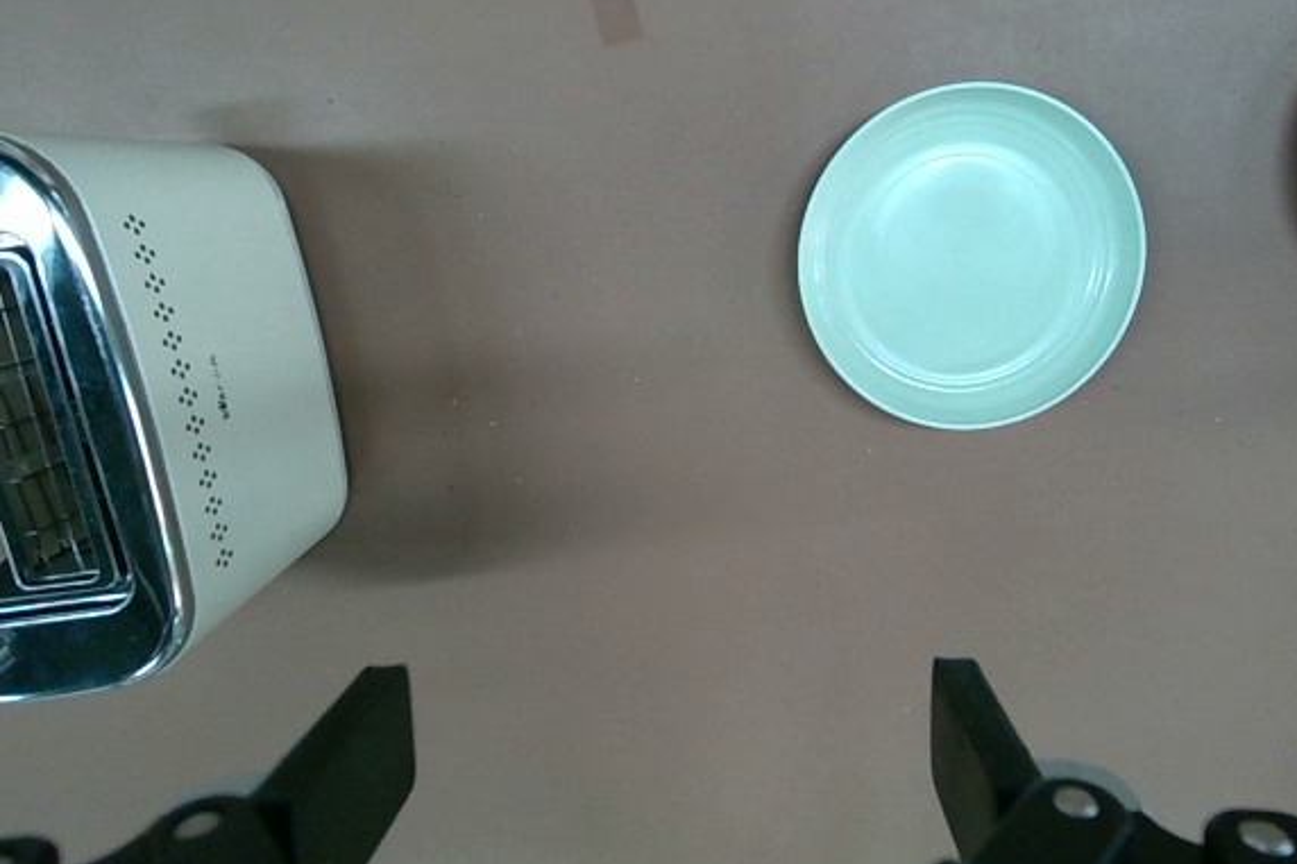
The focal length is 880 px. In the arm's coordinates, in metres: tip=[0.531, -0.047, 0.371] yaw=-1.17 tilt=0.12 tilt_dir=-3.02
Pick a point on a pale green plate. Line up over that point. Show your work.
Pale green plate: pixel (971, 257)
Where the gripper would land: (736, 325)
Error right in the picture ≈ 0.140 m
Error up in the picture ≈ 0.039 m
Picture right, in the arm's axes = (cos(yaw), sin(yaw)) = (cos(-1.17), sin(-1.17)) = (0.390, -0.921)
Picture up, in the arm's axes = (-sin(yaw), cos(yaw)) = (0.921, 0.390)
Move = error right × picture right + error up × picture up = 0.140 × (0.390, -0.921) + 0.039 × (0.921, 0.390) = (0.091, -0.114) m
Goal = tip + move = (0.531, -0.047) + (0.091, -0.114) = (0.622, -0.161) m
Length of the move = √(0.091² + (-0.114)²) = 0.146 m
Lined up before moving (within 0.02 m)? 0.146 ≥ 0.02, so no
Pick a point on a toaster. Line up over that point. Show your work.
Toaster: pixel (159, 395)
Where the gripper would land: (736, 325)
Error right in the picture ≈ -0.247 m
Error up in the picture ≈ 0.002 m
Picture right, in the arm's axes = (cos(yaw), sin(yaw)) = (cos(-1.17), sin(-1.17)) = (0.390, -0.921)
Picture up, in the arm's axes = (-sin(yaw), cos(yaw)) = (0.921, 0.390)
Move = error right × picture right + error up × picture up = -0.247 × (0.390, -0.921) + 0.002 × (0.921, 0.390) = (-0.094, 0.228) m
Goal = tip + move = (0.531, -0.047) + (-0.094, 0.228) = (0.437, 0.181) m
Length of the move = √((-0.094)² + 0.228²) = 0.247 m
Lined up before moving (within 0.02 m)? 0.247 ≥ 0.02, so no
